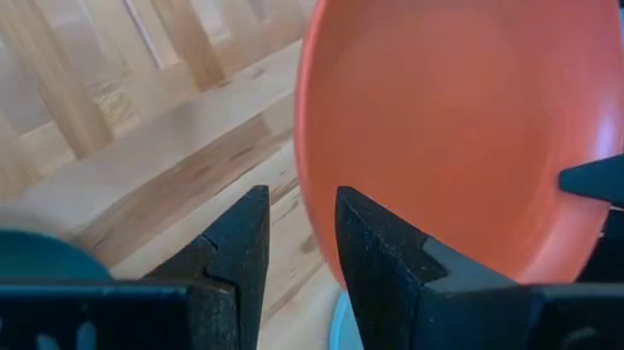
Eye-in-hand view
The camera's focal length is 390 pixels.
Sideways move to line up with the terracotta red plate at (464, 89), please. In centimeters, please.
8.0 cm right or so.
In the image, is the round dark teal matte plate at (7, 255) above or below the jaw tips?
In the image, the round dark teal matte plate at (7, 255) is below the jaw tips.
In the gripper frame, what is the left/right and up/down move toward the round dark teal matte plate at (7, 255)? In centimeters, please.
It's 18.4 cm left and 10.5 cm down in the gripper's frame.
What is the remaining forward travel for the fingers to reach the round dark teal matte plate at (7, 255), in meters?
About 0.116 m, forward only.
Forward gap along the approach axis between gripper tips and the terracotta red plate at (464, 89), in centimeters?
Roughly 8.3 cm.
